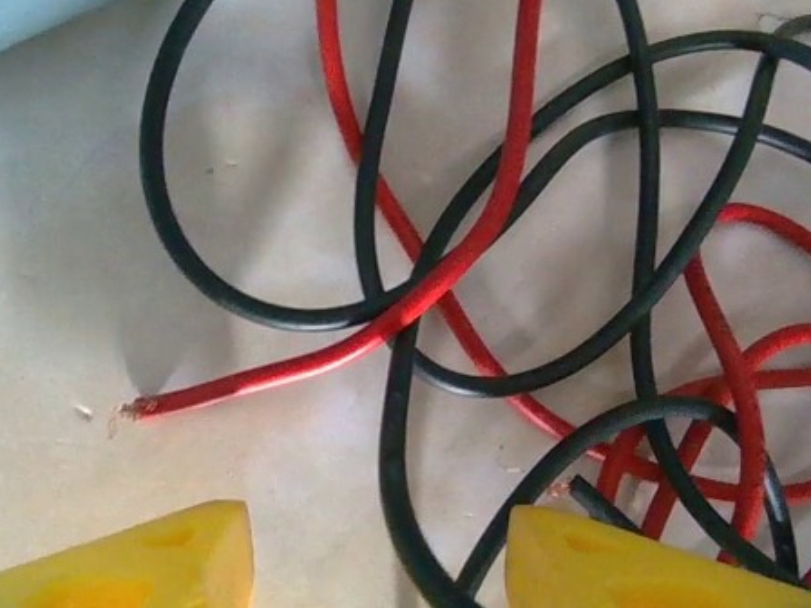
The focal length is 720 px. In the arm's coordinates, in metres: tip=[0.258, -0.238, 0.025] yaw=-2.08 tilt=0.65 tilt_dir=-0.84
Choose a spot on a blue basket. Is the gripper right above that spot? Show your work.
Blue basket: at (44, 22)
Where the gripper would land: (359, 523)
Gap right in the image: about -0.047 m
Gap up in the image: about 0.069 m
Image right, in the arm's axes = (cos(yaw), sin(yaw)) = (cos(-2.08), sin(-2.08)) = (-0.487, -0.873)
Image up, in the arm's axes = (-sin(yaw), cos(yaw)) = (0.873, -0.487)
Move = gap right * image right + gap up * image up = -0.047 * (-0.487, -0.873) + 0.069 * (0.873, -0.487) = (0.083, 0.007) m
Target = tip + move = (0.258, -0.238) + (0.083, 0.007) = (0.341, -0.231) m
Distance to move = sqrt(0.083^2 + 0.007^2) = 0.083 m
Lined up (within 0.02 m)? 0.083 >= 0.02, so no
